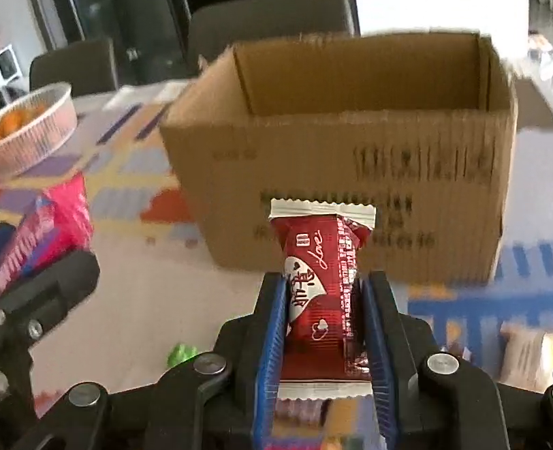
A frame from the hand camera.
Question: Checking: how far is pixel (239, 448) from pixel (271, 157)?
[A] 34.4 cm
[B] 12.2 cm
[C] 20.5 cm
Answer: [C]

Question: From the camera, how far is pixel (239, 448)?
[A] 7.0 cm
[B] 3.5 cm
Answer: [A]

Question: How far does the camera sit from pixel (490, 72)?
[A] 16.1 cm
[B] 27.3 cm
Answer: [B]

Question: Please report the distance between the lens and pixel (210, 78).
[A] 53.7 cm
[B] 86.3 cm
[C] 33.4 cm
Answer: [C]

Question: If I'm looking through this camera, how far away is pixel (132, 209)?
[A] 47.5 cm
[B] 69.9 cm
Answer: [A]

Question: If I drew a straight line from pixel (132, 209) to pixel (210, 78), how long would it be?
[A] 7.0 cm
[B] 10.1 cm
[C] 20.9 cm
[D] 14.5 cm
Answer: [C]

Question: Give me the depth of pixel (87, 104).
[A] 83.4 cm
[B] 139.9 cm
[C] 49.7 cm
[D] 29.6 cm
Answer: [A]

